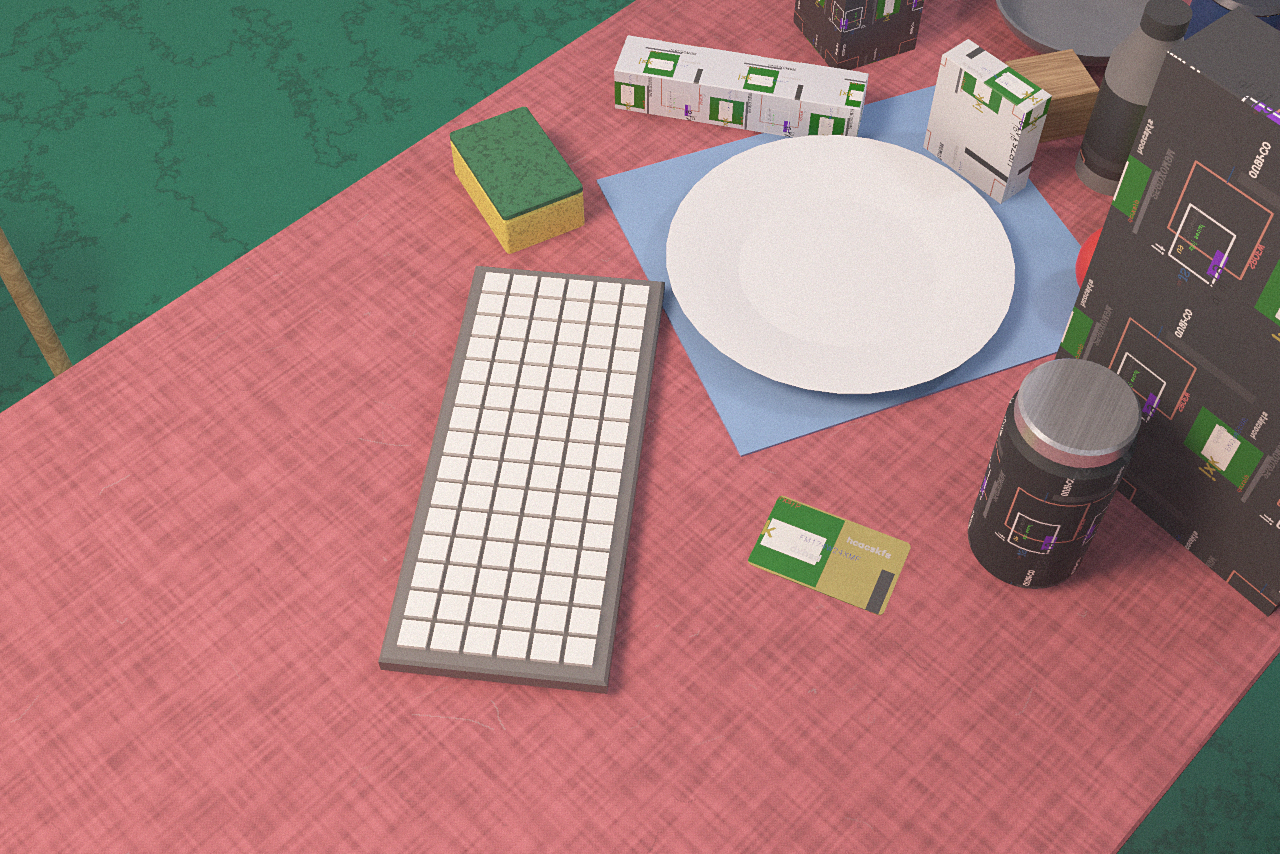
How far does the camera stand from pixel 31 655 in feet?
2.75

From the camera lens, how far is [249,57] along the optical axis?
8.375 ft

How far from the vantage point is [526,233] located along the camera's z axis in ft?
3.31

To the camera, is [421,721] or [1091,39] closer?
[421,721]

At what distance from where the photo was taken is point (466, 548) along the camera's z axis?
855 millimetres

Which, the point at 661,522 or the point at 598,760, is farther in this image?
the point at 661,522

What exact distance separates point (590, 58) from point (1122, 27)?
0.42 m

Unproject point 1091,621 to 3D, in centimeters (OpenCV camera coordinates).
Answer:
(26.3, 11.3, 84.7)

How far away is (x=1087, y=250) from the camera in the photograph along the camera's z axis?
957 millimetres

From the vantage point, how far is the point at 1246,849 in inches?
67.65

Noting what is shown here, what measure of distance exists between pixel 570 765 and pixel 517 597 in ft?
0.33

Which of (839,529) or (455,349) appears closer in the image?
(839,529)

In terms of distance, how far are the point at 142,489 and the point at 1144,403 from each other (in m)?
0.61

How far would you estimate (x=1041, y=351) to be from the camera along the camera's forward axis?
3.157 feet

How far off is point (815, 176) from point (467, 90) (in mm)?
1568

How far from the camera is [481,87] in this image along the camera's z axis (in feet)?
8.22

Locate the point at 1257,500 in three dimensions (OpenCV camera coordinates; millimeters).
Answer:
(341, 41, 803)
